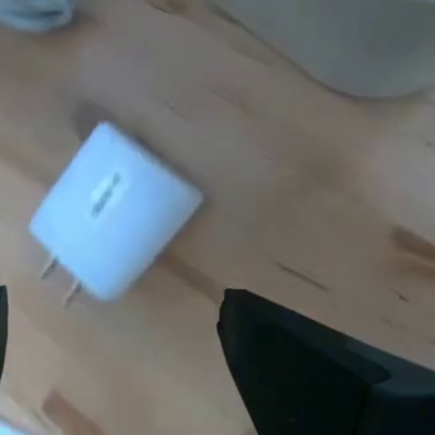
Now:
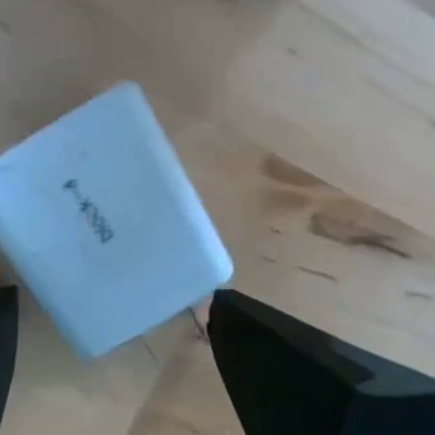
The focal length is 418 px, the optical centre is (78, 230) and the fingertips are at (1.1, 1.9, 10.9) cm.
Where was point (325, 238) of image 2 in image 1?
out of view
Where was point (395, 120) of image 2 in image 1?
out of view
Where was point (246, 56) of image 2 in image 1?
[378, 146]
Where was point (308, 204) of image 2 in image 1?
out of view
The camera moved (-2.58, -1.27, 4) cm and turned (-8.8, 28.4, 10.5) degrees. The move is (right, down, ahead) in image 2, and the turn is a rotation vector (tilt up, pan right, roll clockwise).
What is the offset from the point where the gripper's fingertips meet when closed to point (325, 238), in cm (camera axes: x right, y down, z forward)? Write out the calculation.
Match in image 1: out of view, so can't triangulate
Estimated depth ≈ 10.9 cm
Right of the camera = (x - centre x) * depth / focal length = (325 - 78) * 10.9 / 418 = 6.4 cm
Down from the camera = (y - centre y) * depth / focal length = (238 - 230) * 10.9 / 418 = 0.2 cm
From the fingertips = (right, down, depth) - fingertips = (6.4, 0.2, 10.9) - (1.1, 1.9, 10.9) = (5.3, -1.7, 0.0) cm
Between the fingers? no
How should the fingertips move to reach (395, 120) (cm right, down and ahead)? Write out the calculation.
Match in image 1: out of view, so can't triangulate
Estimated depth ≈ 10.3 cm
Right of the camera = (x - centre x) * depth / focal length = (395 - 78) * 10.3 / 418 = 7.8 cm
Down from the camera = (y - centre y) * depth / focal length = (120 - 230) * 10.3 / 418 = -2.7 cm
From the fingertips = (right, down, depth) - fingertips = (7.8, -2.7, 10.3) - (1.1, 1.9, 10.9) = (6.7, -4.6, -0.6) cm
Between the fingers? no
